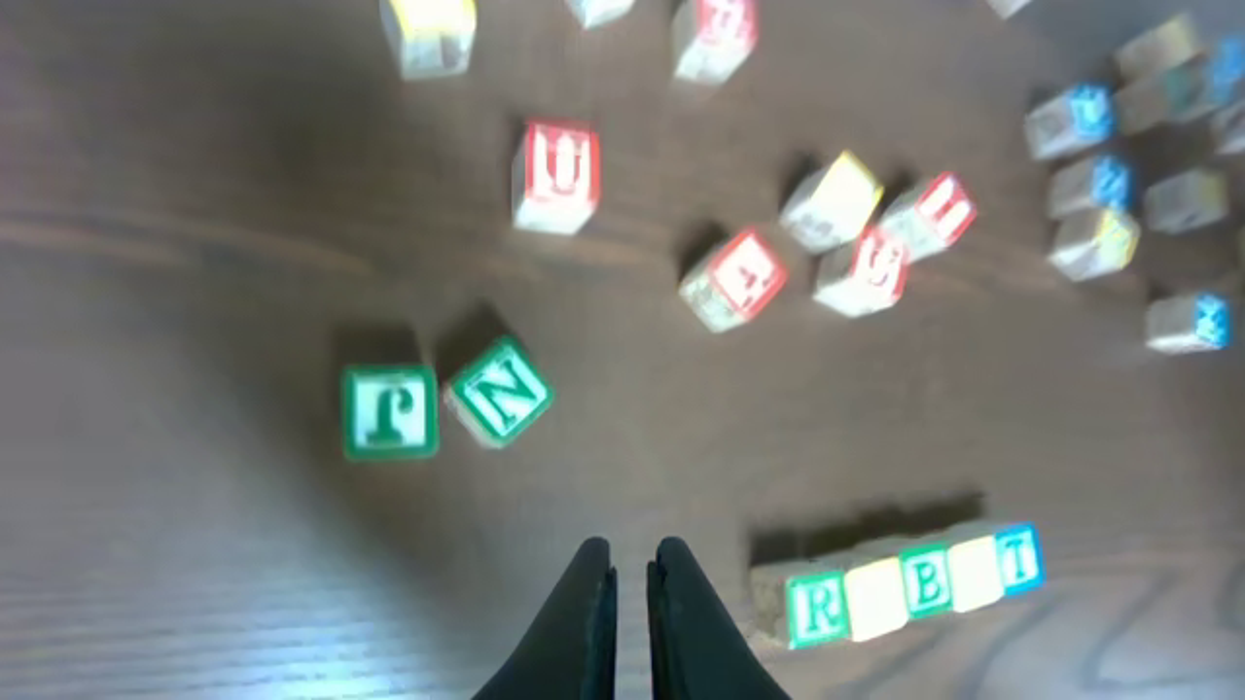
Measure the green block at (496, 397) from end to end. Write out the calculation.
True size ≈ 3.1 cm
Endpoints: (466, 423), (531, 368)
Apparent size = √((531 − 466)² + (423 − 368)²) = 85 px
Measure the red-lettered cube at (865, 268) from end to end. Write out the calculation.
True size ≈ 4.5 cm
Endpoints: (843, 314), (883, 234)
Apparent size = √((883 − 843)² + (314 − 234)²) = 89 px
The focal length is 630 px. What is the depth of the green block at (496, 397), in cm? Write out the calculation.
Depth = focal length × true size ÷ apparent size = 630 × 3.1 ÷ 85 = 23.0 cm
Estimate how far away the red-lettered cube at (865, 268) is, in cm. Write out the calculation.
Depth = focal length × true size ÷ apparent size = 630 × 4.5 ÷ 89 = 31.9 cm
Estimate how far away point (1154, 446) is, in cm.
41.9
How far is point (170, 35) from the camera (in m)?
0.24
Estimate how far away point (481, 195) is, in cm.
27.4
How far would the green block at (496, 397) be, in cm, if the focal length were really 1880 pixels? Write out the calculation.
Depth = focal length × true size ÷ apparent size = 1880 × 3.1 ÷ 85 = 68.6 cm
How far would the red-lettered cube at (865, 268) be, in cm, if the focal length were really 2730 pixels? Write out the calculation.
Depth = focal length × true size ÷ apparent size = 2730 × 4.5 ÷ 89 = 138.0 cm
